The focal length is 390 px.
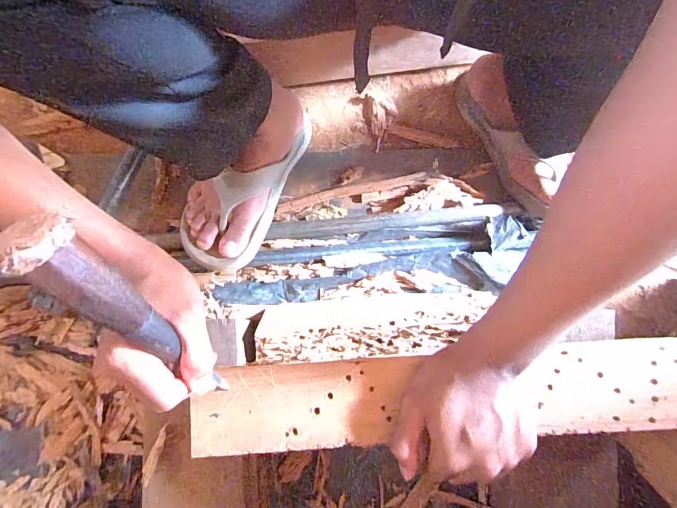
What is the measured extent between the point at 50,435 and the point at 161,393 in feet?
1.16

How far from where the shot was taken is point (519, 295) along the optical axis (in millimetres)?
267

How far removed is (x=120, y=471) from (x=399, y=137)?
59.6 cm

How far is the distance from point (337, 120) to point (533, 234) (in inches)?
13.31

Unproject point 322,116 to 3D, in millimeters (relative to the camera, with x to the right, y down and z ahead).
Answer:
(-24, -218, 613)

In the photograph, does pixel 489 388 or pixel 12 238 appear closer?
pixel 12 238

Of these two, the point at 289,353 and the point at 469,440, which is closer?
the point at 469,440

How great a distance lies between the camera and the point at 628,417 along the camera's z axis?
324 millimetres

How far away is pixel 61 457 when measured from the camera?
19.91 inches

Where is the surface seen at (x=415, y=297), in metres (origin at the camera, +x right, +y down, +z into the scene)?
(0.106, 0.059, 0.526)

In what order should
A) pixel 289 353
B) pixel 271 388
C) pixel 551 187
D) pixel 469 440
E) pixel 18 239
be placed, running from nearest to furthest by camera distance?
pixel 18 239, pixel 469 440, pixel 271 388, pixel 289 353, pixel 551 187

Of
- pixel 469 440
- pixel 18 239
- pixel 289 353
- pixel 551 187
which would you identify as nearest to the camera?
pixel 18 239

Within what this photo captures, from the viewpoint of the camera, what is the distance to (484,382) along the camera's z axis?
29.7 cm

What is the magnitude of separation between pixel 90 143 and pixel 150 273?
448 millimetres

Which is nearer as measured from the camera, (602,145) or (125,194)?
(602,145)

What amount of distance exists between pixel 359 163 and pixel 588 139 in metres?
0.40

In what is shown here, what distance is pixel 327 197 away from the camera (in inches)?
22.53

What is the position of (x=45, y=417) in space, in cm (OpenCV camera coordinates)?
(-37.5, 20.9, 51.1)

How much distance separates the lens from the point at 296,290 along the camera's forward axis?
0.53 metres

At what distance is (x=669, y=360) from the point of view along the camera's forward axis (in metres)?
0.33

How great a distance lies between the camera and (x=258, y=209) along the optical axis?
521 millimetres

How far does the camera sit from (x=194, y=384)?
0.972 feet

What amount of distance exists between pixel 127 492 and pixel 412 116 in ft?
2.13
